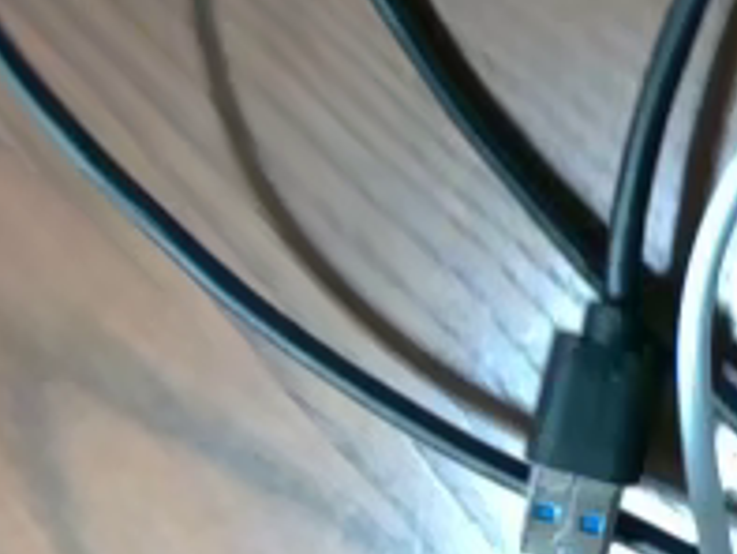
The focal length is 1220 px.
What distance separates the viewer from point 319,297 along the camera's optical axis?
199 millimetres

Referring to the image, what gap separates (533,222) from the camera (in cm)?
17.2

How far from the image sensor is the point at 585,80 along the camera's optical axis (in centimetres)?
16.3

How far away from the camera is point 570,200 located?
0.168 meters

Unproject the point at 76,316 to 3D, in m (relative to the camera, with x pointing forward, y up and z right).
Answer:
(0.237, -0.007, -0.050)

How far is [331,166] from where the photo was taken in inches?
7.63

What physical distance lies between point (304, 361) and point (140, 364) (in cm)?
4.8

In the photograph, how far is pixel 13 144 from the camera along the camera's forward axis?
239mm

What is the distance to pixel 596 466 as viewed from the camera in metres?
0.159

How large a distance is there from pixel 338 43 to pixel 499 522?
7.6cm

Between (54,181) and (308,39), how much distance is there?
64mm

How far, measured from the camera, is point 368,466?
7.81 inches

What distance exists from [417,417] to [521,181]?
0.041 m

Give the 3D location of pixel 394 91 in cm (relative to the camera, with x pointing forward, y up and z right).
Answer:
(18.4, 2.7, 0.5)

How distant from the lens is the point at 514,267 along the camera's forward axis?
0.575ft

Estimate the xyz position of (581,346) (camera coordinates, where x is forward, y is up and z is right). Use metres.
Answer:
(0.161, -0.009, 0.029)
